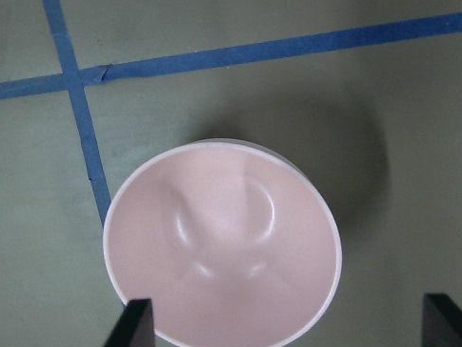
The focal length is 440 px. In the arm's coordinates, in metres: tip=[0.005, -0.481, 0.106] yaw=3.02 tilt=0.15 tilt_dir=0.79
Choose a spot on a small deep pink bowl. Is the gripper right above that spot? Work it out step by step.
Small deep pink bowl: pixel (219, 232)
Where the gripper would land: (289, 214)
Error right in the picture: about -0.043 m
Error up in the picture: about -0.018 m
Picture right, in the arm's axes = (cos(yaw), sin(yaw)) = (cos(3.02), sin(3.02)) = (-0.993, 0.121)
Picture up, in the arm's axes = (-sin(yaw), cos(yaw)) = (-0.121, -0.993)
Move = error right * picture right + error up * picture up = -0.043 * (-0.993, 0.121) + (-0.018) * (-0.121, -0.993) = (0.045, 0.013) m
New position = tip + move = (0.005, -0.481) + (0.045, 0.013) = (0.050, -0.468) m
Distance to move = sqrt(0.045^2 + 0.013^2) = 0.047 m
Lined up (within 0.02 m)? 0.047 >= 0.02, so no
